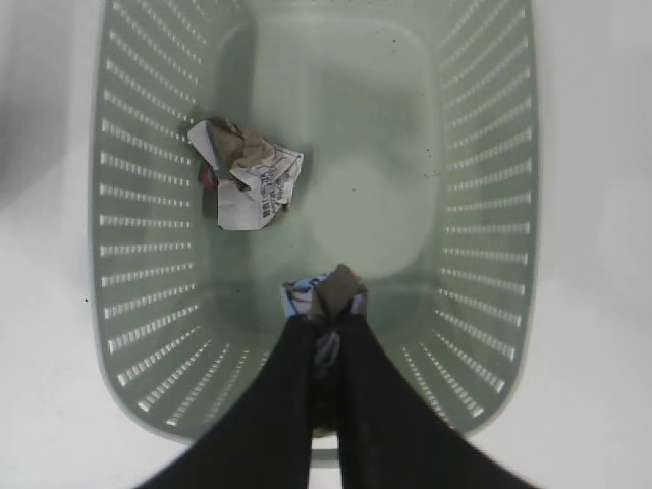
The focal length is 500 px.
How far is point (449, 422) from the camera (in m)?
0.18
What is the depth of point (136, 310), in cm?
19.9
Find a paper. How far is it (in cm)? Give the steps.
Location: (257, 170)
Edges: (240, 130), (271, 220)
Size in pixels = √((271 − 240)² + (220 − 130)²) = 95 px
Actual size ≈ 4.8 cm
Depth = focal length × actual size / size in pixels = 500 × 4.8 / 95 = 25.3 cm
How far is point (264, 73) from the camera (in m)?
0.27
